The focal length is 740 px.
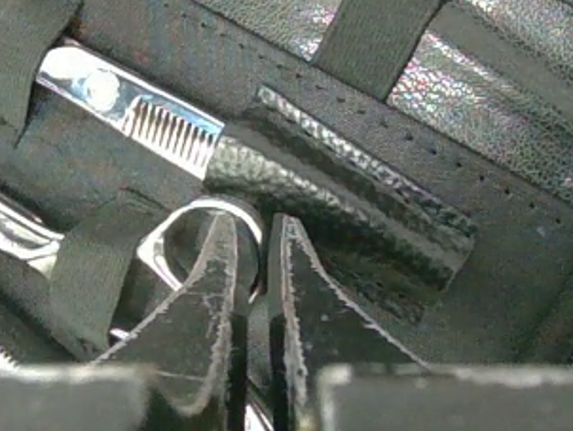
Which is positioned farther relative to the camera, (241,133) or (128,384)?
(241,133)

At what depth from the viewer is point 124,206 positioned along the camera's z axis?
168mm

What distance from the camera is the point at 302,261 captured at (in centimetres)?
12.0

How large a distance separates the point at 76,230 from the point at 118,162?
0.02 meters

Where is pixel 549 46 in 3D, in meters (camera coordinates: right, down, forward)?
(0.050, -0.032, 0.139)

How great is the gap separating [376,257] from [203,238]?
0.04 m

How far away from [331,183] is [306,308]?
50mm

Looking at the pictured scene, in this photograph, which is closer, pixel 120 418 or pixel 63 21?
pixel 120 418

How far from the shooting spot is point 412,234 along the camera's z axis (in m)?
0.14

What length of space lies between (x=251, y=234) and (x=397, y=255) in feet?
0.09

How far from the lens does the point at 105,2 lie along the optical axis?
0.17 m

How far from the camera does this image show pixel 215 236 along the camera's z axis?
5.27 inches

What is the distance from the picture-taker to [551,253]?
5.56 inches

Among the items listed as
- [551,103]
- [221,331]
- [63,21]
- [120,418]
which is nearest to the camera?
[120,418]

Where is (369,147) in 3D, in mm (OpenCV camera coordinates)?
(17, -14, 150)

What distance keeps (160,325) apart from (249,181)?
0.06 meters

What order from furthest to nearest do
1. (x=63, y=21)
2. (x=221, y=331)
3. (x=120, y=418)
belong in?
1. (x=63, y=21)
2. (x=221, y=331)
3. (x=120, y=418)

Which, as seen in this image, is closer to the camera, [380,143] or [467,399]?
[467,399]

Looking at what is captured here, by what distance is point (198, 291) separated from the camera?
0.11 meters

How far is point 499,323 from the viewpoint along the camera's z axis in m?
0.15

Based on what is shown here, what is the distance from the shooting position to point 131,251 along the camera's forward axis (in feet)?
0.53

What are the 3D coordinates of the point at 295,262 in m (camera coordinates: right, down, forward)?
(0.001, 0.007, 0.118)

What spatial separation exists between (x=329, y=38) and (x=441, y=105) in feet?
0.09
